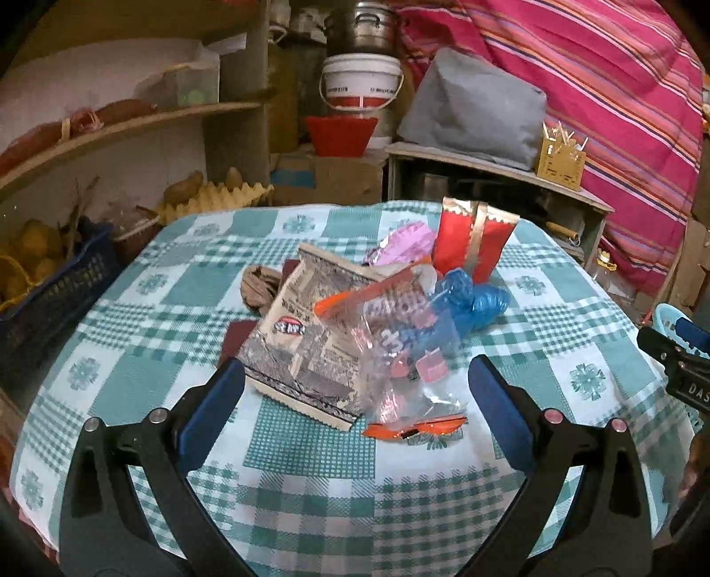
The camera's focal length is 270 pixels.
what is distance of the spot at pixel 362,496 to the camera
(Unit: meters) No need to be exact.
0.12 m
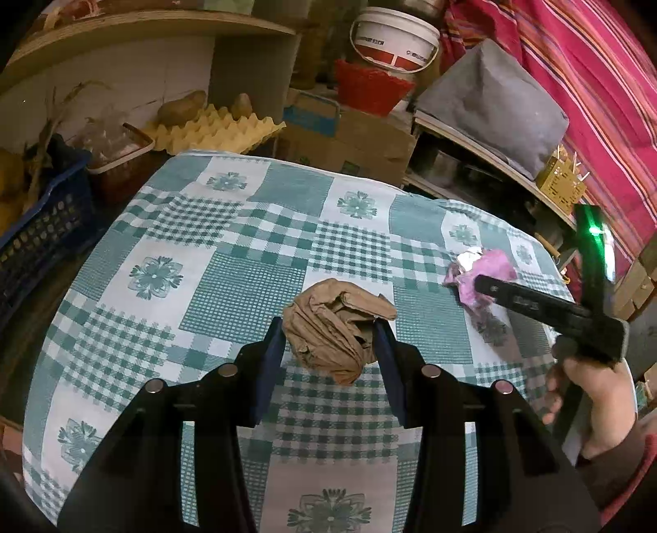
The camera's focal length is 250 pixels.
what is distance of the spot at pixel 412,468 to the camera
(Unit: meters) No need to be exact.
0.12 m
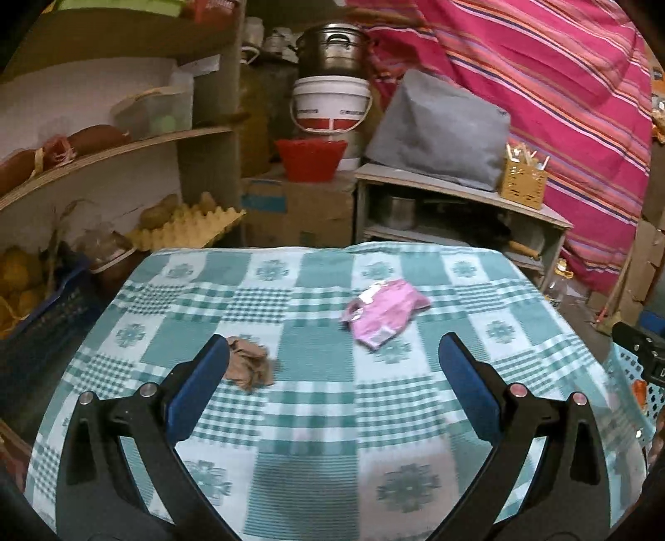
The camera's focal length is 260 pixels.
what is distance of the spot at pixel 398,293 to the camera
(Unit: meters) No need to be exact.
0.29 m
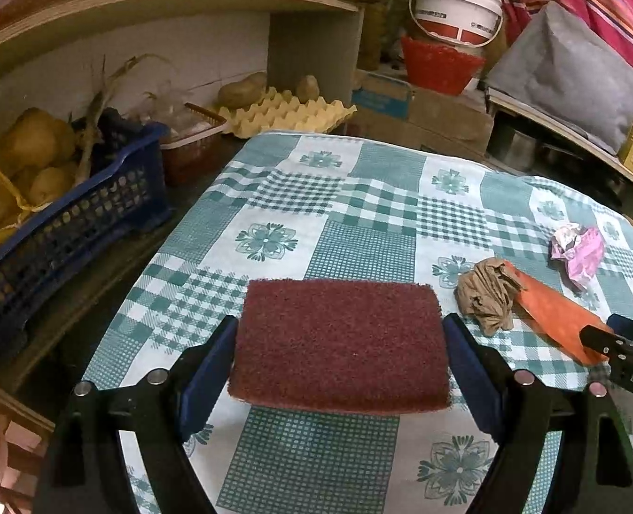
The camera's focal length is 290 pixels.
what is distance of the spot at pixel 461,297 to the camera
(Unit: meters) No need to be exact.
0.18 m
